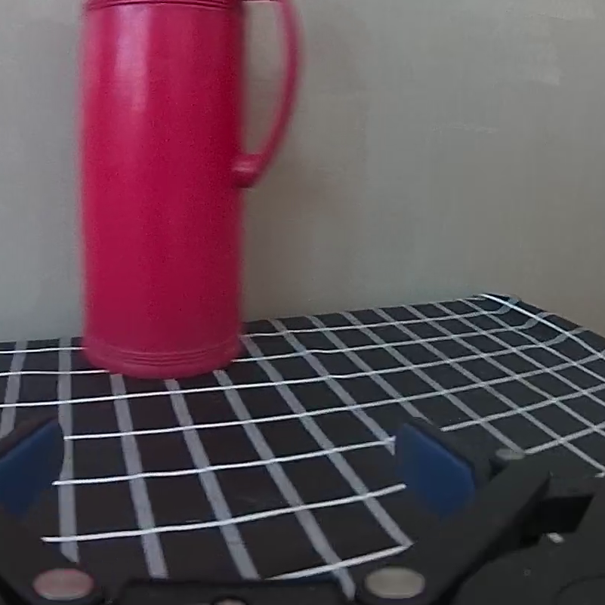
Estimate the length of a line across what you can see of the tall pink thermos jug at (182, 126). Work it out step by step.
Real size ≈ 15.3 cm
Endpoints: (80, 124), (286, 130)
Size in the image = √((286 - 80)² + (130 - 124)²) = 206 px
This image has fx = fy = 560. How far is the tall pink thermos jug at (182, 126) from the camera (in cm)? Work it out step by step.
Depth = focal length · real size / size in the image = 560 · 15.3 / 206 = 41.6 cm
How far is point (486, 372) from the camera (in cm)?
43.0
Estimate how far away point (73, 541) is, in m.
0.241
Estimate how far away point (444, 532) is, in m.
0.066
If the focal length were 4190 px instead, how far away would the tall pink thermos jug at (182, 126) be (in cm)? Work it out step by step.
Depth = focal length · real size / size in the image = 4190 · 15.3 / 206 = 311.2 cm
